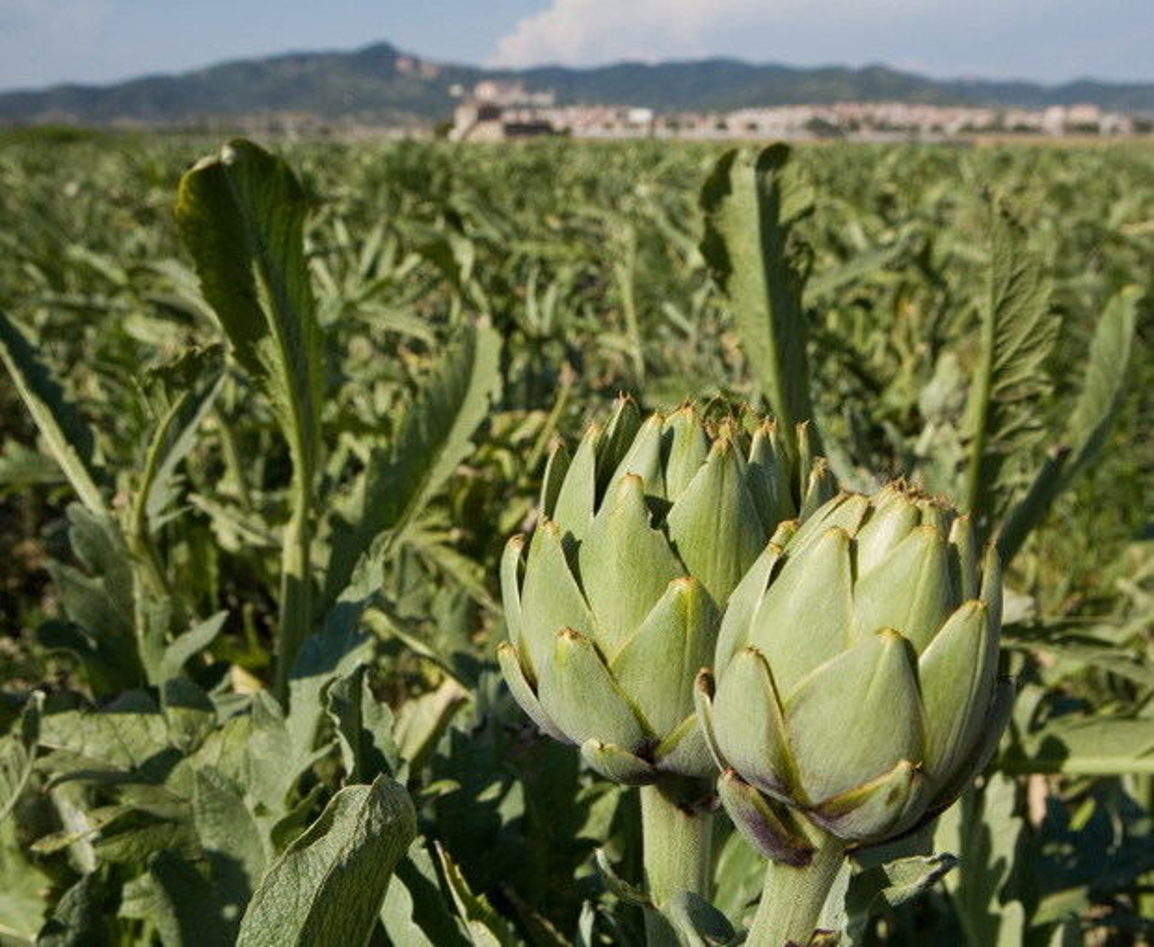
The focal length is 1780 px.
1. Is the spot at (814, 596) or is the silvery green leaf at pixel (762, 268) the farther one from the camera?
The silvery green leaf at pixel (762, 268).
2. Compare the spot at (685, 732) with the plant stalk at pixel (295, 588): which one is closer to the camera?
The spot at (685, 732).
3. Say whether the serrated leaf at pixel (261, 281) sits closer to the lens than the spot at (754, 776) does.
No.
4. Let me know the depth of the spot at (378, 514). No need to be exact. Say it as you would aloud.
One hundred twenty-two centimetres.
